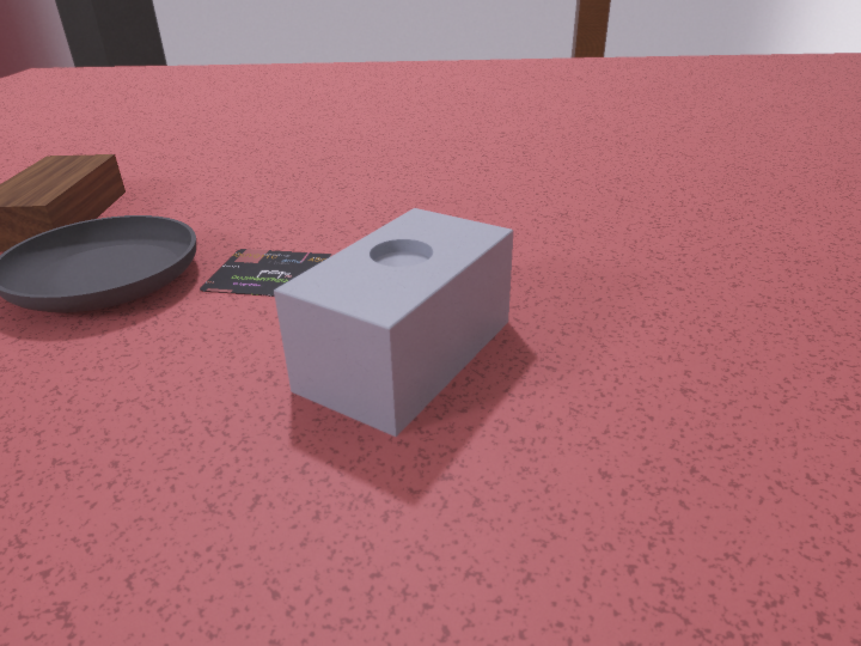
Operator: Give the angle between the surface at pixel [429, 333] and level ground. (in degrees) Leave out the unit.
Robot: 90
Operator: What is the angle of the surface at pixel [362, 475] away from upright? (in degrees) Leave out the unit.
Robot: 90
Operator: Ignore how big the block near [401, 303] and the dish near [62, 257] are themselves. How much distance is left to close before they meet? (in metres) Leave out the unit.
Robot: 0.110
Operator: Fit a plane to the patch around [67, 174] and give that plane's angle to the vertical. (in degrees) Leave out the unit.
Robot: 90
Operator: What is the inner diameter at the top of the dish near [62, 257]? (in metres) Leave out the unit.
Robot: 0.100
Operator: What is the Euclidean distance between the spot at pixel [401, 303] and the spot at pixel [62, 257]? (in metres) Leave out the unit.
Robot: 0.256
